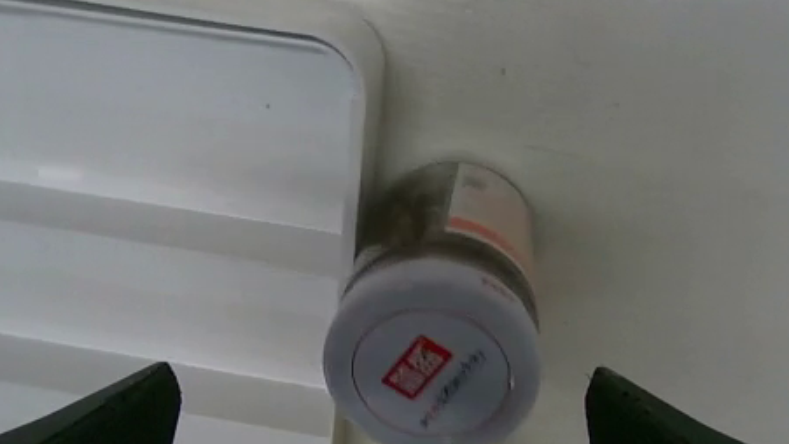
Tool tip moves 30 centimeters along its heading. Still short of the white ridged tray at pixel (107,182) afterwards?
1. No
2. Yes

1. No

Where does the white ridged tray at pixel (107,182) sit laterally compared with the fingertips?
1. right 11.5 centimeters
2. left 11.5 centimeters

2. left 11.5 centimeters

